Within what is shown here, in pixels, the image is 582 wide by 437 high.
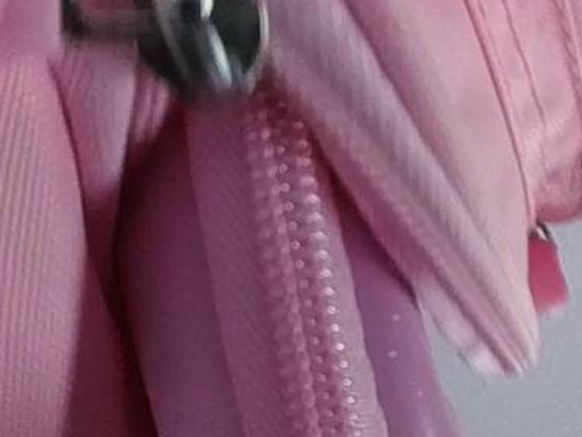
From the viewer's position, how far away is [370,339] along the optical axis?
0.061 m

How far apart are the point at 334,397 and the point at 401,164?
0.028 m

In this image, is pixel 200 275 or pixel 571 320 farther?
pixel 571 320

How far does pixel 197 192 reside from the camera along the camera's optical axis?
5.9 centimetres

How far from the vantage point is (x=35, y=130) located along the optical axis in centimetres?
5.0

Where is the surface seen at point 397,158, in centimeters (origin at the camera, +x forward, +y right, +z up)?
(6.2, 1.3, 0.7)

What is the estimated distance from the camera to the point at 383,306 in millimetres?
63

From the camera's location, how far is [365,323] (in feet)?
0.201

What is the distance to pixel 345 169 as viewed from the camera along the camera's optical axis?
2.42 inches

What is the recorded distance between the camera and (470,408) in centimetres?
75.3

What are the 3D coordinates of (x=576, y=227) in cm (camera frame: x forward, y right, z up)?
(63.3, 37.6, -1.6)

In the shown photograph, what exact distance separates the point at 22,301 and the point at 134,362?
1.8 cm

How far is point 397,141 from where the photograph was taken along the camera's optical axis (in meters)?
0.061

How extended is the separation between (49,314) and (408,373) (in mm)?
43

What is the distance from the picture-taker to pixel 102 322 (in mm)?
62

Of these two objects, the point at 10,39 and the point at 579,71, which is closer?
the point at 10,39

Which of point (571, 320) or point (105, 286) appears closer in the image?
point (105, 286)

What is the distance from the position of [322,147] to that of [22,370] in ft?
0.143

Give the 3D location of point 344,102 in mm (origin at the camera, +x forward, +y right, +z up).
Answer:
(59, 6, 13)

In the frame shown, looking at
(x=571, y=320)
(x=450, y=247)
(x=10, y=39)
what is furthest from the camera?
(x=571, y=320)

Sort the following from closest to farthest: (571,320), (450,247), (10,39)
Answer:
(10,39) < (450,247) < (571,320)

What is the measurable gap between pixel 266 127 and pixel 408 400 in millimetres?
37
